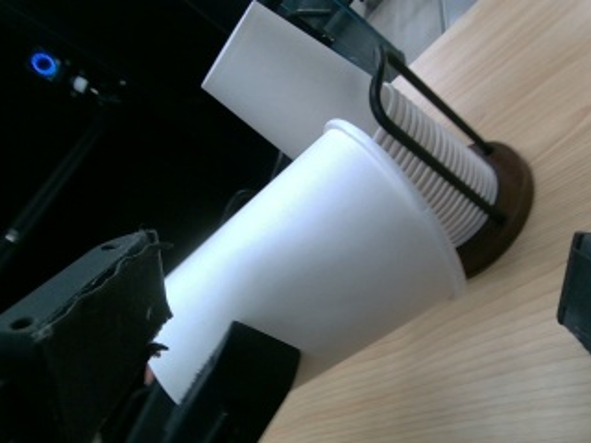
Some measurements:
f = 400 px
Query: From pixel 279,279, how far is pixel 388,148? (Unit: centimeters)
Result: 12.9
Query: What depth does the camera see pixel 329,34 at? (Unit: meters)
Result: 1.612
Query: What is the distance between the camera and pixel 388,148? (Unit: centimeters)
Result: 21.9
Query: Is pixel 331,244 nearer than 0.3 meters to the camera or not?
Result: yep
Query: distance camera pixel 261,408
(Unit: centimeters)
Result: 10.8
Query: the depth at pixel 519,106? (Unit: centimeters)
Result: 29.1
